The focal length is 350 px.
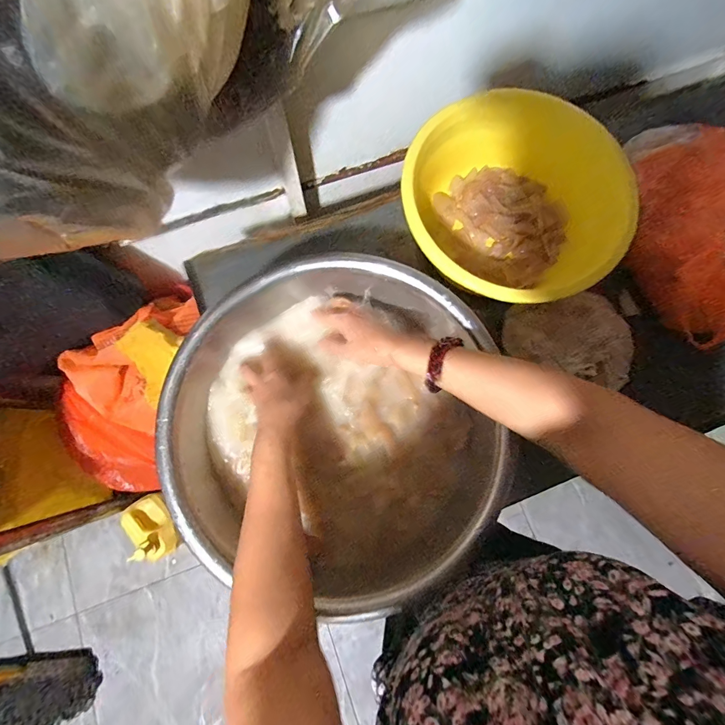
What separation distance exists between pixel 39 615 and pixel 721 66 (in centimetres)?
285.6

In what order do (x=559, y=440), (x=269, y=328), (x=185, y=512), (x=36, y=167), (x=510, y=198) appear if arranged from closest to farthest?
1. (x=36, y=167)
2. (x=559, y=440)
3. (x=185, y=512)
4. (x=269, y=328)
5. (x=510, y=198)

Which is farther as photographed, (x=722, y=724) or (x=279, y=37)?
(x=279, y=37)

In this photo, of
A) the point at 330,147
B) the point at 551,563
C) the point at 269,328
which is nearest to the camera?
the point at 551,563

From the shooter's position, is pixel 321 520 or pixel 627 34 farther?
pixel 627 34

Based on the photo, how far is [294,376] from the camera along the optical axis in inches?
19.71

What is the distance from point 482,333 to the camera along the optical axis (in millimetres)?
464

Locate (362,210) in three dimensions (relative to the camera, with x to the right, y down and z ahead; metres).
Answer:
(0.000, -0.295, 0.677)

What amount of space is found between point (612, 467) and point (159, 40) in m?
0.459

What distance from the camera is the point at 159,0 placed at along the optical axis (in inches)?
8.28

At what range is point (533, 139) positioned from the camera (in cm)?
59.2

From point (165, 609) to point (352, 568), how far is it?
1309mm

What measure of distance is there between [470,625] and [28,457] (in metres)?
1.248

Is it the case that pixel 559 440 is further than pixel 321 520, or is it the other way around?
pixel 321 520

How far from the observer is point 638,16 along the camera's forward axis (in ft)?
3.817

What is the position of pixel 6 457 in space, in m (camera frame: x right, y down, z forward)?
(-0.959, 0.257, 0.941)

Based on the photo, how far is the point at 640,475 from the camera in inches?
11.15

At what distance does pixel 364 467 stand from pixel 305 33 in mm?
501

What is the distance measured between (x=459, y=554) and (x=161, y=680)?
1.506m

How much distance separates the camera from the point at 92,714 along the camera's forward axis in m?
1.287

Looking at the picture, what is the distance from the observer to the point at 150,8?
209 millimetres

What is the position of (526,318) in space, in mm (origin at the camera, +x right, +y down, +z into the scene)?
(275, -75, 587)

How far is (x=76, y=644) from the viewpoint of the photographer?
1.276 meters
